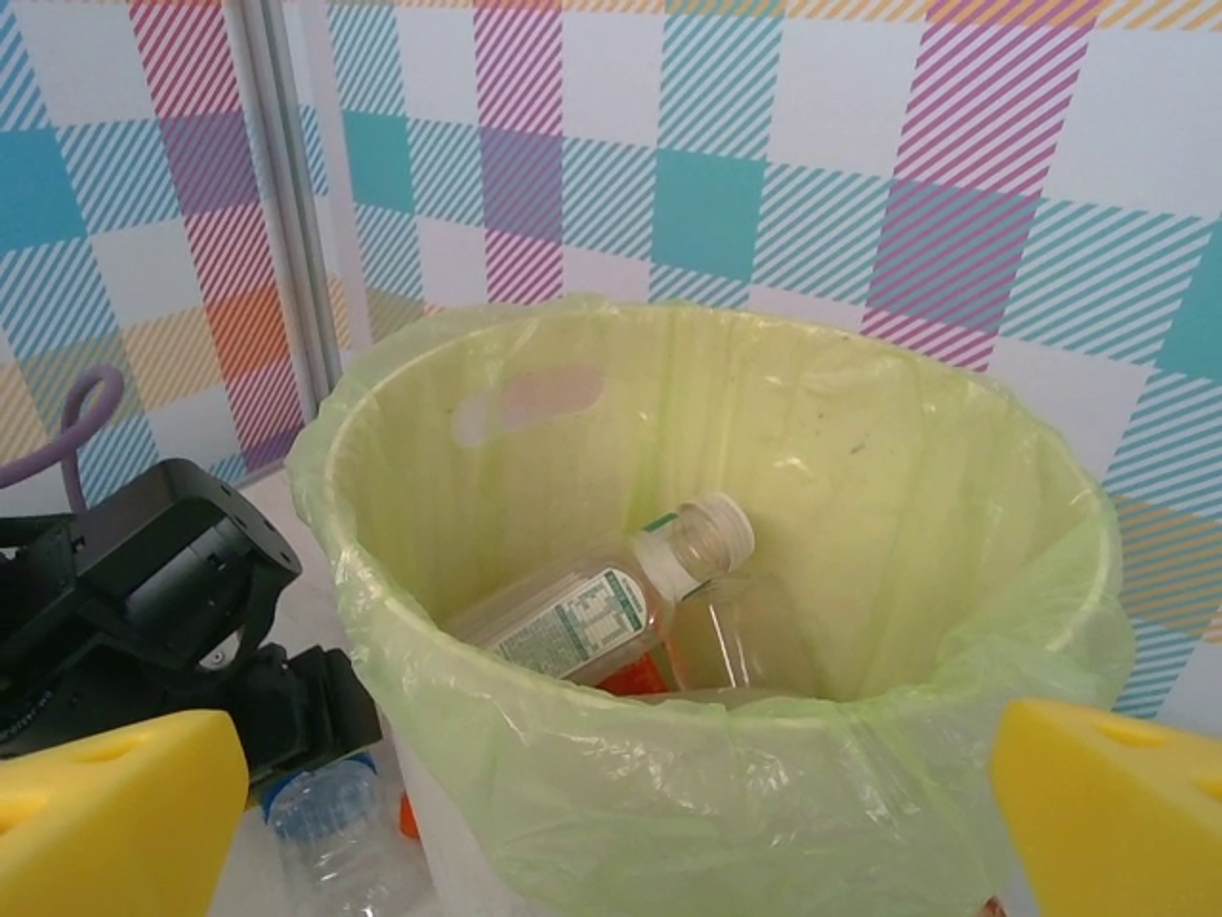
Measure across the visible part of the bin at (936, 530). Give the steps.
Real span ≈ 20.5 cm
Edges: (340, 606), (1117, 606)
Span in the image = 1117 − 340 = 777 px
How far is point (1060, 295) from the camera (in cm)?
46.1
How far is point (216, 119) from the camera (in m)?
0.71
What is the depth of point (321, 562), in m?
0.66
